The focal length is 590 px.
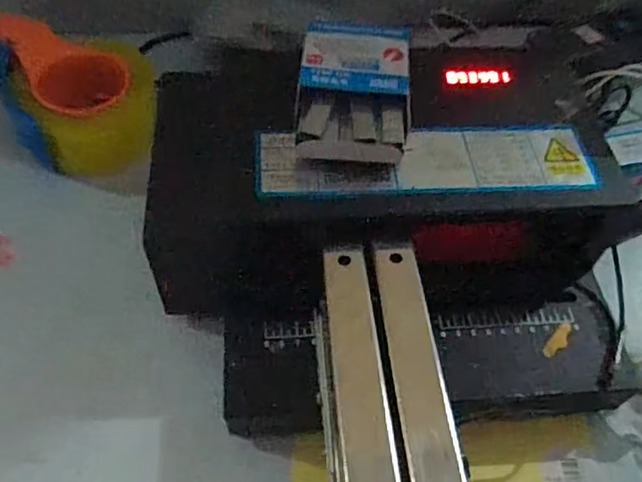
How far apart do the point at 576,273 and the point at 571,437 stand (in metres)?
0.111

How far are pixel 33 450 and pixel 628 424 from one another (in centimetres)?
39.0

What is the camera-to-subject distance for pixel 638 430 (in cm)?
39.2

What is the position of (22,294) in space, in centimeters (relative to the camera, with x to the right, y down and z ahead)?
(-21.9, 4.0, 43.4)

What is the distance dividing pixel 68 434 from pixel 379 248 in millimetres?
237

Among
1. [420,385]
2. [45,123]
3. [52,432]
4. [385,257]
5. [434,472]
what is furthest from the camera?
[45,123]

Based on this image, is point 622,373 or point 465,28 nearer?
point 622,373

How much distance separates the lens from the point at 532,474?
381mm

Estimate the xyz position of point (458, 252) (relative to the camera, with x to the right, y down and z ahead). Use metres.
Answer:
(0.089, 0.008, 0.383)

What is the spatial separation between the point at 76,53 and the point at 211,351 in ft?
0.932

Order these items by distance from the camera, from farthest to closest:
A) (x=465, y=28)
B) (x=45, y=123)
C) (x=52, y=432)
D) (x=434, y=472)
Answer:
(x=465, y=28)
(x=45, y=123)
(x=52, y=432)
(x=434, y=472)

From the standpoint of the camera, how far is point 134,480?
0.370 metres

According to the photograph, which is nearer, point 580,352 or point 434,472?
point 434,472

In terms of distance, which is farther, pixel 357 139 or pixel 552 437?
pixel 552 437

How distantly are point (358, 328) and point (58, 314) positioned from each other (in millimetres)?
238

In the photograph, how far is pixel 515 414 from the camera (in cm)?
38.1

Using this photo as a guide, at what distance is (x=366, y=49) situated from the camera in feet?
1.258

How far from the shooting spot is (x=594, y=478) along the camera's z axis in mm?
380

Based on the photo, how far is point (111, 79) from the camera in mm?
500

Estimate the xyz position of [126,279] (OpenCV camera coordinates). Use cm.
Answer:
(-14.5, 2.9, 44.4)

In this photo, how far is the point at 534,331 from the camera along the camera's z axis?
39.1 centimetres

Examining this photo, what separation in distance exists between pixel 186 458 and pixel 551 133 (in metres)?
0.318

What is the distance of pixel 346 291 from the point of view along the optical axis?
1.097 ft
